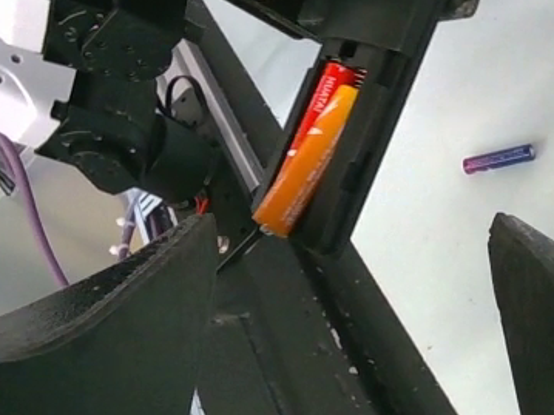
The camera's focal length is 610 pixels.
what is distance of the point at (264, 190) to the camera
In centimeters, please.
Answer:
approximately 16.5 cm
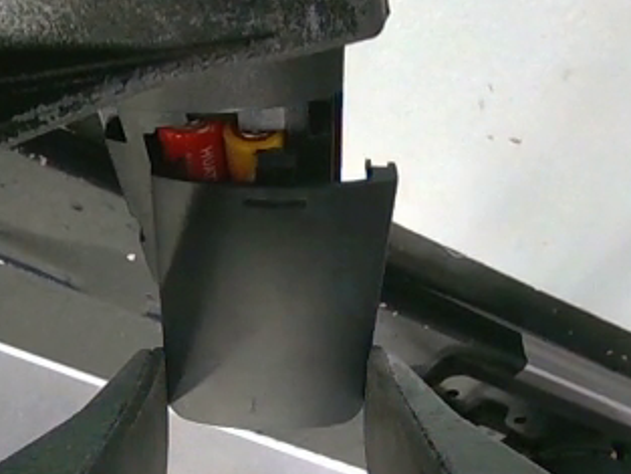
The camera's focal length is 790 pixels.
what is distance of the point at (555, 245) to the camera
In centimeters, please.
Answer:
approximately 32.2 cm
